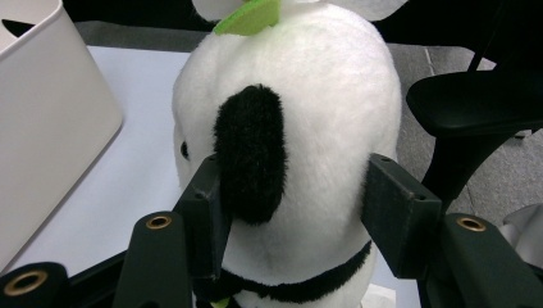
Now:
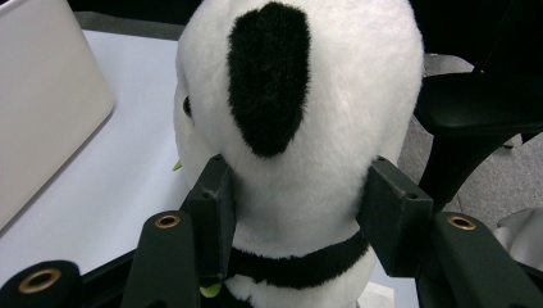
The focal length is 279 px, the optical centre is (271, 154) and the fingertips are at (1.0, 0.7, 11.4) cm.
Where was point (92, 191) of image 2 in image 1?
[106, 205]
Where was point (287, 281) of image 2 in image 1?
[289, 296]
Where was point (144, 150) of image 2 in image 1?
[152, 163]
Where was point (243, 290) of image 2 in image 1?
[250, 303]
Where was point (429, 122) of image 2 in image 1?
[430, 124]
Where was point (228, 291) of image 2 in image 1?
[236, 304]
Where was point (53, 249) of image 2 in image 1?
[71, 260]
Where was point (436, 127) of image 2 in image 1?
[436, 129]
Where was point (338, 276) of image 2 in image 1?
[336, 290]
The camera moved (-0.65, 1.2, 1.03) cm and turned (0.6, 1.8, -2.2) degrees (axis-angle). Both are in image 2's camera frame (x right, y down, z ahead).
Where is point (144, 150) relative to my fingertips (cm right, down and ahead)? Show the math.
Match in image 1: (152, 163)
Lens distortion: small
Without the rotation = (152, 163) rotated by (-0.6, -1.8, 2.2) degrees = (141, 161)
Shift in y = 161 - 150 = 11 px
Pixels from centre = 161 - 154 = 7 px
Depth = (focal length × move down - pixels from centre × move ahead) / shift = (279 × 1.2 - 7 × 1.03) / 11 = (334.8 - 7.21) / 11 = 327.59 / 11 = 29.8 cm
Right of the camera = (x - centre x) × depth / focal length = (144 - 271) × 29.8 / 279 = -13.6 cm
Down from the camera = (y - centre y) × depth / focal length = (150 - 154) × 29.8 / 279 = -0.4 cm
Offset = (right, down, depth) - fingertips = (-13.6, -0.4, 29.8) - (1.0, 0.7, 11.4) = (-14.6, -1.1, 18.4) cm
Would closing now pinch that exact spot? no
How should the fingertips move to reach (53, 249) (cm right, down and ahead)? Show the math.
Match in image 1: (71, 260)
Lens distortion: small
Without the rotation = (71, 260) rotated by (-0.6, -1.8, 2.2) degrees = (52, 258)
Shift in y = 258 - 249 = 9 px, too small to triangulate
Estimated depth ≈ 24.0 cm
Right of the camera ≈ -19.0 cm
Down from the camera ≈ 8.3 cm
Offset = (right, down, depth) - fingertips = (-19.0, 8.3, 24.0) - (1.0, 0.7, 11.4) = (-20.0, 7.6, 12.6) cm
Would closing now pinch that exact spot? no
